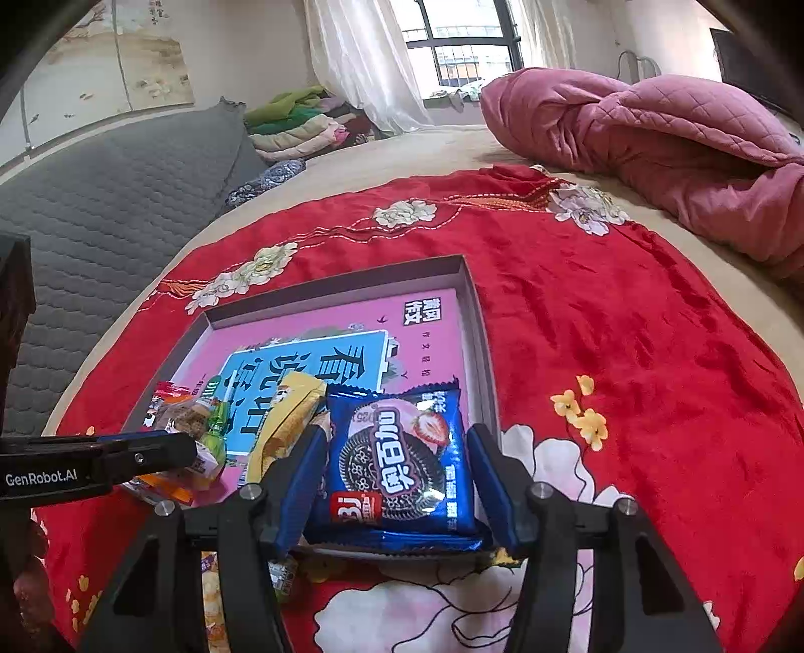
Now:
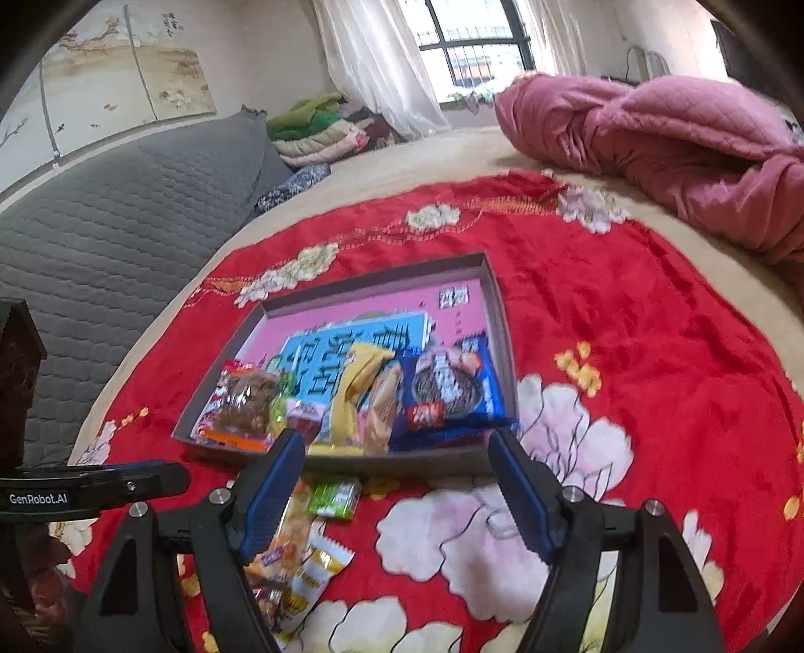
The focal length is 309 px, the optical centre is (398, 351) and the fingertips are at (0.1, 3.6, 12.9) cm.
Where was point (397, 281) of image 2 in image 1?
[357, 289]
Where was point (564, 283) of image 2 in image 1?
[560, 296]
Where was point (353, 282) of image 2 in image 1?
[306, 288]
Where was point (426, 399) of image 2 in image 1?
[359, 485]
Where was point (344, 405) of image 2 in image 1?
[262, 463]
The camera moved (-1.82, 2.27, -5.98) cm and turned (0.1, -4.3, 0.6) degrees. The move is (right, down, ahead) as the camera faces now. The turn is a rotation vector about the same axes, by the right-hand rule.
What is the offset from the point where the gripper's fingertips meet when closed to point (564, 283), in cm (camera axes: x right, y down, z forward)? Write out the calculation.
Match in image 1: (560, 296)
Lens distortion: too large to triangulate
Depth ~ 27.6 cm
Right of the camera ~ 16.7 cm
Down from the camera ~ -6.9 cm
From the fingertips = (right, down, depth) - fingertips = (16.7, -6.9, 27.6) - (0.1, 3.6, 12.9) = (16.6, -10.5, 14.7) cm
Between the fingers? no
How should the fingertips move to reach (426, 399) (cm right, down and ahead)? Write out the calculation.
Match in image 1: (359, 485)
Lens distortion: small
With the camera's turn undone = (359, 485) rotated by (-0.1, 4.3, -0.6) degrees = (384, 485)
Shift in y = 485 - 399 = 86 px
Pixels from centre = 485 - 351 = 134 px
Depth = (focal length * move down - pixels from centre * move ahead) / shift = (309 * 2.27 - 134 * (-5.98)) / 86 = (701.43 - (-801.32)) / 86 = 1502.75 / 86 = 17.5 cm
Right of the camera = (x - centre x) * depth / focal length = (426 - 398) * 17.5 / 309 = 1.6 cm
Down from the camera = (y - centre y) * depth / focal length = (399 - 351) * 17.5 / 309 = 2.7 cm
From the fingertips = (right, down, depth) - fingertips = (1.6, 2.7, 17.5) - (0.1, 3.6, 12.9) = (1.5, -0.9, 4.6) cm
Between the fingers? no
